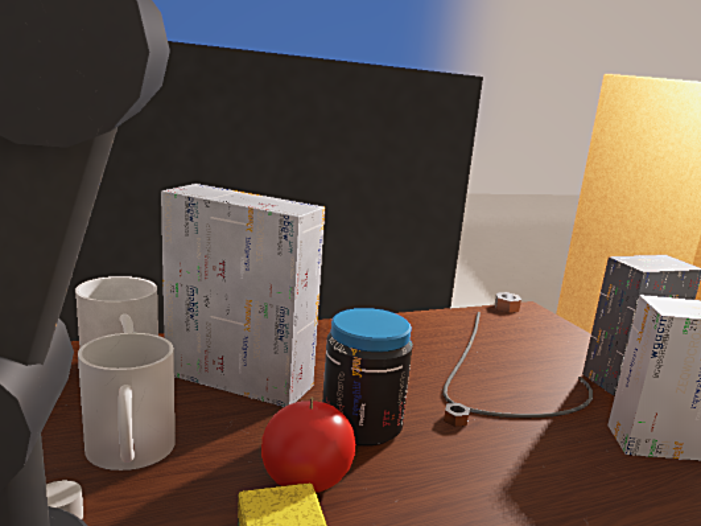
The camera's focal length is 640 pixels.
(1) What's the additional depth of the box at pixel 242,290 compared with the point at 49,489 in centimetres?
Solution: The box at pixel 242,290 is farther by 16.9 cm.
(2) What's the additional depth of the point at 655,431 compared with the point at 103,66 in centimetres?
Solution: The point at 655,431 is farther by 33.4 cm.
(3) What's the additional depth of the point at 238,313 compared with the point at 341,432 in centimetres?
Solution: The point at 238,313 is farther by 14.9 cm.
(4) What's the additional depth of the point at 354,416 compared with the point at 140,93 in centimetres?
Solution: The point at 354,416 is farther by 31.1 cm.
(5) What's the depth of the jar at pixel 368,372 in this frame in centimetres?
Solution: The jar at pixel 368,372 sits about 60.1 cm away.
